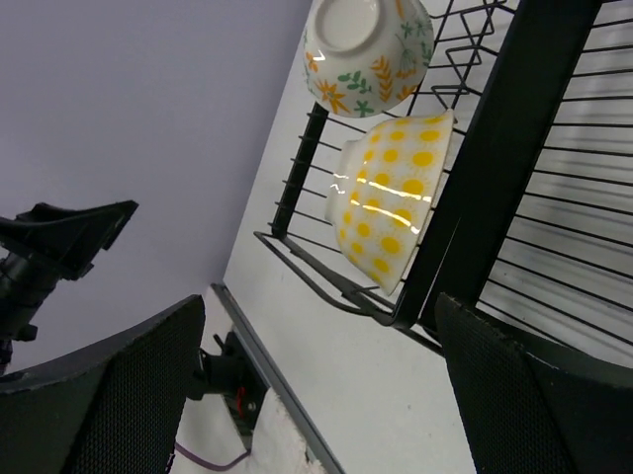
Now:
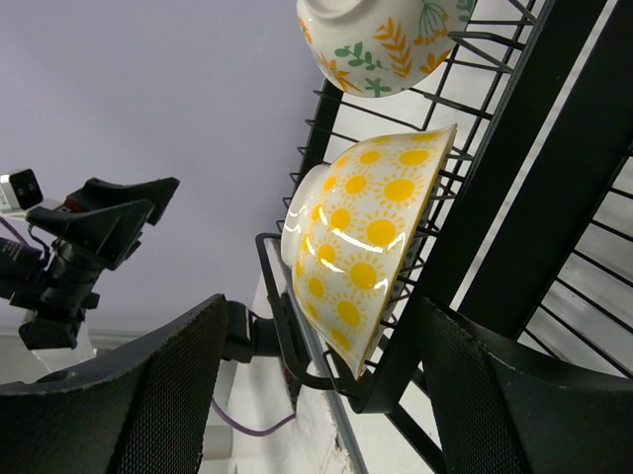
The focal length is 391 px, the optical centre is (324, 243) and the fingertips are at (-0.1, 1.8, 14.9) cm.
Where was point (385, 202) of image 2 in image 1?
[413, 167]
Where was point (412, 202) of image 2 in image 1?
[434, 167]
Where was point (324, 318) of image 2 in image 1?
[369, 251]
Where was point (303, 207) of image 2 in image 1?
[346, 177]
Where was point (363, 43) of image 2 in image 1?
[361, 72]
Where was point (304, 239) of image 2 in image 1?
[352, 196]
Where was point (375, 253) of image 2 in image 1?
[410, 200]
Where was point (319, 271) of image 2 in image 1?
[366, 218]
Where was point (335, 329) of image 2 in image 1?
[378, 258]
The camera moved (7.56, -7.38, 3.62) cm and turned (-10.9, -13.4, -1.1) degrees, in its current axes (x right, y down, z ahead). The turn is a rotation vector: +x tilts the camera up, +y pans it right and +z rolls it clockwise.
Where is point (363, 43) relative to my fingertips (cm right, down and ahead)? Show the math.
Match in image 1: (361, 72)
Lens distortion: small
With the camera's turn undone = (361, 72) rotated by (10.9, 13.4, 1.1) degrees = (472, -38)
Disparity in x = 472 - 363 = 109 px
Pixels from centre = 472 - 324 = 148 px
Depth = (focal length * move right - pixels from centre * move ahead) / disparity = (391 * 7.56 - 148 * 3.62) / 109 = (2955.96 - 535.76) / 109 = 2420.2 / 109 = 22.2 cm
Right of the camera = (x - centre x) * depth / focal length = (363 - 324) * 22.2 / 391 = 2.2 cm
Down from the camera = (y - centre y) * depth / focal length = (43 - 243) * 22.2 / 391 = -11.4 cm
From the fingertips = (right, down, depth) - fingertips = (2.2, -11.4, 22.2) - (-0.1, 1.8, 14.9) = (2.3, -13.2, 7.3) cm
Between the fingers? no
